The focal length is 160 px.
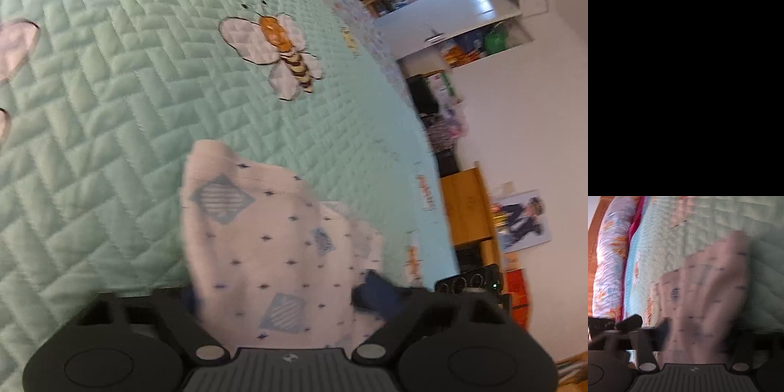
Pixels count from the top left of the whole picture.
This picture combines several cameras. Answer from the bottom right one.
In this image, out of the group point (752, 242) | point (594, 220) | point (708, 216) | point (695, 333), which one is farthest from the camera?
point (594, 220)

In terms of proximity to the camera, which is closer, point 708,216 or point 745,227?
point 745,227

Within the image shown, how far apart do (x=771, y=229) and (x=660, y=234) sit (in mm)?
363

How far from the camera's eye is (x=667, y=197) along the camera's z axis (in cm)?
42.7

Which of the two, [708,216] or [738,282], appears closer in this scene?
[738,282]

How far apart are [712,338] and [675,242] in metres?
0.23

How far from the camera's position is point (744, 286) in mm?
113

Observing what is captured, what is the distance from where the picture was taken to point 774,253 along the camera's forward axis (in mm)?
100

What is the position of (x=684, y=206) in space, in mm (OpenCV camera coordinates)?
(-6, -174, 281)

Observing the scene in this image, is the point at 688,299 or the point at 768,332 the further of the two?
the point at 688,299

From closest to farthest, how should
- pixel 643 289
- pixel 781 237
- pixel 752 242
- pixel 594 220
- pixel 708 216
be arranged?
pixel 781 237 < pixel 752 242 < pixel 708 216 < pixel 643 289 < pixel 594 220

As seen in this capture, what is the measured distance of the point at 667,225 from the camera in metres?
0.37

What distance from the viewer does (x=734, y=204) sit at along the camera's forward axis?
144mm

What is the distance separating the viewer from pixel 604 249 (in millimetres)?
1041

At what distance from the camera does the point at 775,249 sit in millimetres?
99

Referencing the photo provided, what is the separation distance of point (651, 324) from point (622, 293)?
29.21 inches

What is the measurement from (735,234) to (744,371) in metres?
0.10

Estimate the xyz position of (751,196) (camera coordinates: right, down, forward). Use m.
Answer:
(0.062, -0.093, 0.121)

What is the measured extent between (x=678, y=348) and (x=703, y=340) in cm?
5.1

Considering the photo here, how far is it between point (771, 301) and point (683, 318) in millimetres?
98

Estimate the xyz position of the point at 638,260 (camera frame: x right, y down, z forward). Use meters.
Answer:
(-0.237, -0.166, 0.755)

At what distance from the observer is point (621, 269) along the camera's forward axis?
41.56 inches

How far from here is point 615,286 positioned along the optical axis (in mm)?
1011
